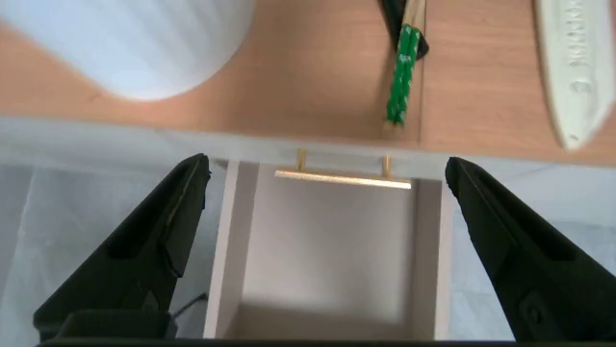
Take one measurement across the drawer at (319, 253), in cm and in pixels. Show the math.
Physical span ≈ 35.7 cm
Edges: (215, 249), (450, 259)
Span in pixels = √((450 − 215)² + (259 − 249)²) = 235 px
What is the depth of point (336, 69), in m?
0.252
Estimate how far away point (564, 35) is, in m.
0.239
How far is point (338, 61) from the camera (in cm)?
25.3
